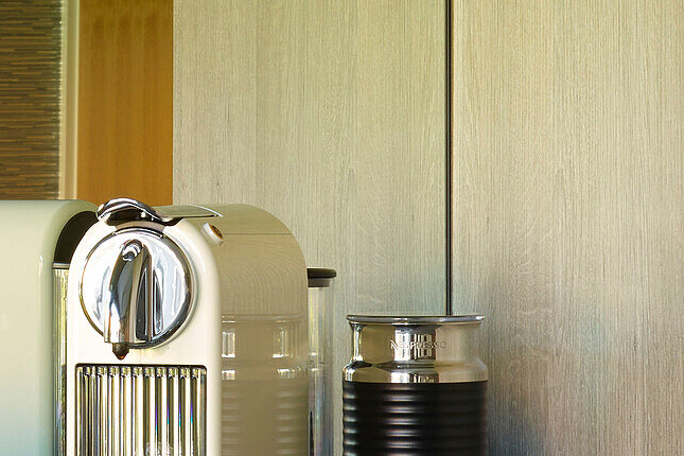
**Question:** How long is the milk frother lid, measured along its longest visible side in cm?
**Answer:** roughly 10 cm

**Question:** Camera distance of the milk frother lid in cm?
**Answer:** roughly 164 cm

